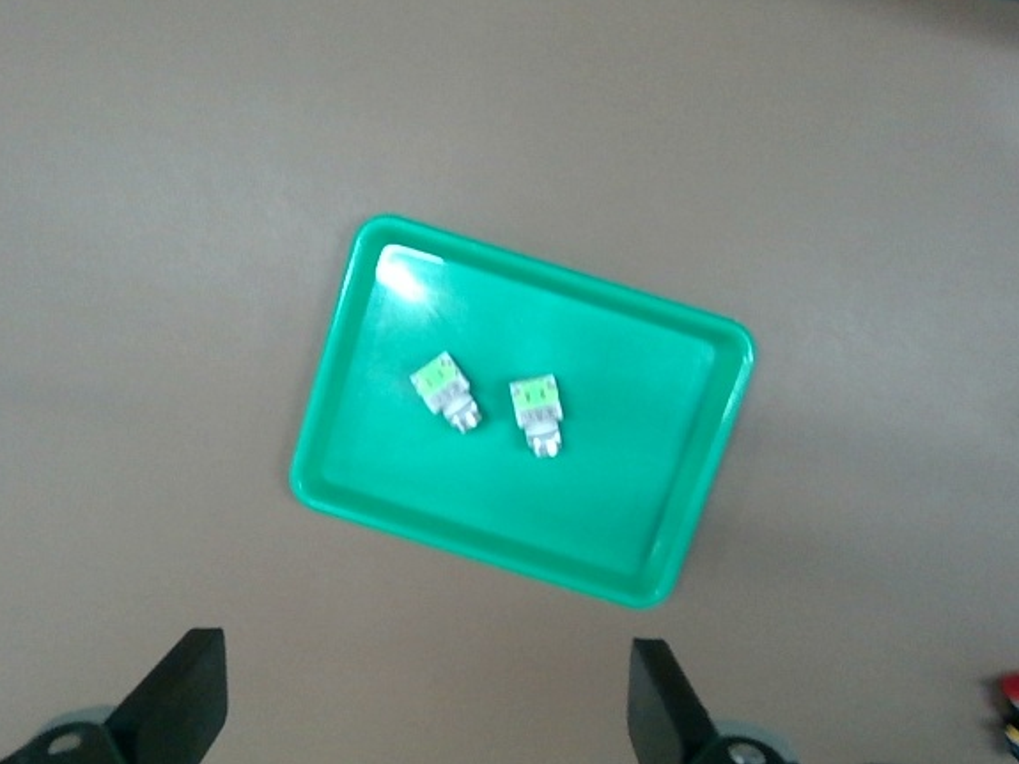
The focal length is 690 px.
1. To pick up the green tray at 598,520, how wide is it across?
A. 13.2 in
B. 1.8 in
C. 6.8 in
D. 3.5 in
A.
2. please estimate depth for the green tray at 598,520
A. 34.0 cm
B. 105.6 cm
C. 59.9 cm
C.
